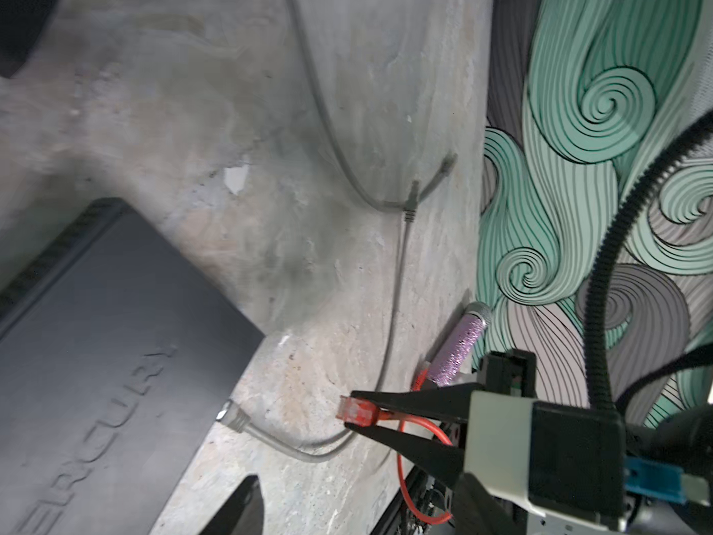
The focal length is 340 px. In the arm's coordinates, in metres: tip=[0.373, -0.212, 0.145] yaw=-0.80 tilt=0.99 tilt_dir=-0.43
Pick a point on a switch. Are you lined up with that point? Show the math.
Switch: pixel (37, 402)
Where the gripper would land if it went straight down: (153, 389)
Offset right in the image ≈ -0.039 m
Offset up in the image ≈ 0.010 m, after correcting for the viewing angle (in raw pixels, the point is below the landing spot)
Image right, in the arm's axes = (cos(yaw), sin(yaw)) = (cos(-0.80), sin(-0.80)) = (0.697, -0.717)
Image up, in the arm's axes = (-sin(yaw), cos(yaw)) = (0.717, 0.697)
Move = offset right * image right + offset up * image up = -0.039 * (0.697, -0.717) + 0.010 * (0.717, 0.697) = (-0.020, 0.035) m
New position = tip + move = (0.373, -0.212) + (-0.020, 0.035) = (0.353, -0.177) m
Length of the move = sqrt((-0.020)^2 + 0.035^2) = 0.040 m
Lined up (within 0.02 m)? 0.040 >= 0.02, so no
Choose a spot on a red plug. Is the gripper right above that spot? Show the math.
Red plug: pixel (356, 409)
Where the gripper would land if it went straight down: (153, 389)
Offset right in the image ≈ 0.077 m
Offset up in the image ≈ -0.025 m
Image right, in the arm's axes = (cos(yaw), sin(yaw)) = (cos(-0.80), sin(-0.80)) = (0.697, -0.717)
Image up, in the arm's axes = (-sin(yaw), cos(yaw)) = (0.717, 0.697)
Move = offset right * image right + offset up * image up = 0.077 * (0.697, -0.717) + (-0.025) * (0.717, 0.697) = (0.036, -0.073) m
New position = tip + move = (0.373, -0.212) + (0.036, -0.073) = (0.409, -0.285) m
Length of the move = sqrt(0.036^2 + (-0.073)^2) = 0.081 m
Lined up (within 0.02 m)? 0.081 >= 0.02, so no
